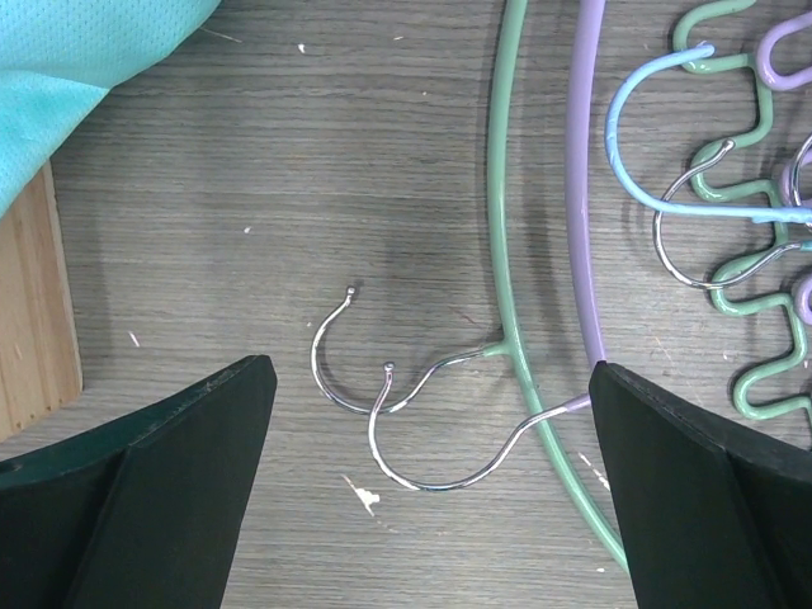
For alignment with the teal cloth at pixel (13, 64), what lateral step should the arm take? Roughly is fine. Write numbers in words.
left: ten centimetres
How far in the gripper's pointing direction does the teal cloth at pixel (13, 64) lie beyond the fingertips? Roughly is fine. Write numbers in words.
five centimetres
